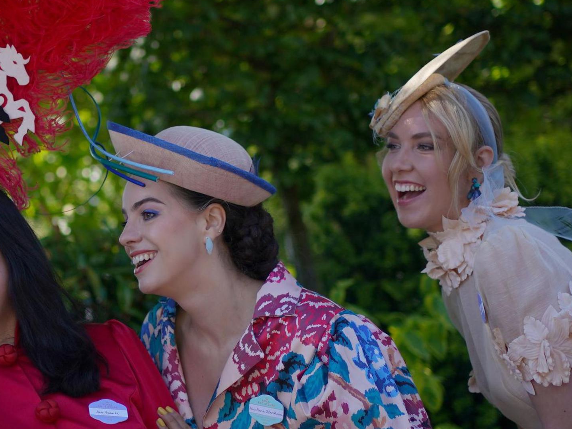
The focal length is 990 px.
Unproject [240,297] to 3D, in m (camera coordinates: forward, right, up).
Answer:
(2.67, -0.12, -0.22)

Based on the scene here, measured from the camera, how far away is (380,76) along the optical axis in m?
6.51

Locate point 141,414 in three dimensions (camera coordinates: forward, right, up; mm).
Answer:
(2441, -360, -497)

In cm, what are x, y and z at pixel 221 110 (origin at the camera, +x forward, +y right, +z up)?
(646, -43, 68)

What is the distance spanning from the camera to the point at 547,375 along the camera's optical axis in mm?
2378

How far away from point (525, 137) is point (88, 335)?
22.7 feet

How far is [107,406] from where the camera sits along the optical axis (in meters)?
2.35

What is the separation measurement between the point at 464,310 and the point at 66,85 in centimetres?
117

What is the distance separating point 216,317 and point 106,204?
13.2 ft

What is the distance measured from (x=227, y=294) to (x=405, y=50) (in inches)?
166

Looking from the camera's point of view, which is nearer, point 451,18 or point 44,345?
point 44,345

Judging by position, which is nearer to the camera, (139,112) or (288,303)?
(288,303)

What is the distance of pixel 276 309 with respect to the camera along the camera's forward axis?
101 inches

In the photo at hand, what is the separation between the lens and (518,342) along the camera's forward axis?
2394 millimetres

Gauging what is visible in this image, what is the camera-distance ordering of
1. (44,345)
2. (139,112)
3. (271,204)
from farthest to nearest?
(271,204)
(139,112)
(44,345)

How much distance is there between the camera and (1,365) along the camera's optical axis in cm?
234

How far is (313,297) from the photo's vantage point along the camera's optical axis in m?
2.63

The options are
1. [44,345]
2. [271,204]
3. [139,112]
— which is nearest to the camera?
[44,345]

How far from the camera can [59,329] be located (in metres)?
2.38

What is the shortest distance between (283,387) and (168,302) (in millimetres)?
502

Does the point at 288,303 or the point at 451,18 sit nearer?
the point at 288,303

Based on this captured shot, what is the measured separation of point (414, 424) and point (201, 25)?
13.8ft

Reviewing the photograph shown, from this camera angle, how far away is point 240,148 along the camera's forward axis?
2721 millimetres
